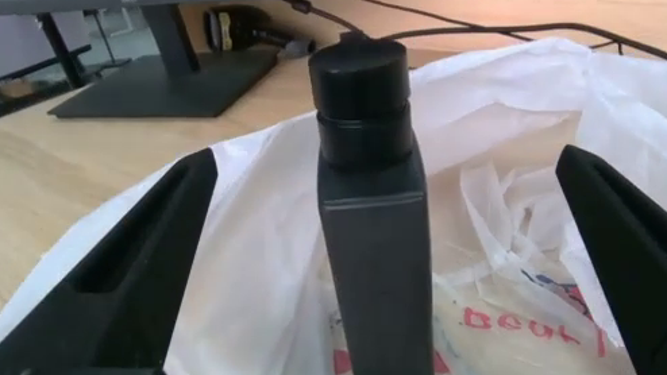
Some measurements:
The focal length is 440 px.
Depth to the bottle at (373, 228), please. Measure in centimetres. ~13.4 centimetres
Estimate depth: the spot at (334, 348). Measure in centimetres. ~21.4 centimetres
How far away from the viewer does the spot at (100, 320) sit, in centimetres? ~7.2 centimetres
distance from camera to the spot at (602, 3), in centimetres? ~41.1 centimetres
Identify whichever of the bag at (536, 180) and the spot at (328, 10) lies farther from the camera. The spot at (328, 10)
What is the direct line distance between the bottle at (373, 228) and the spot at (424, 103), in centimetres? ~14.5 centimetres
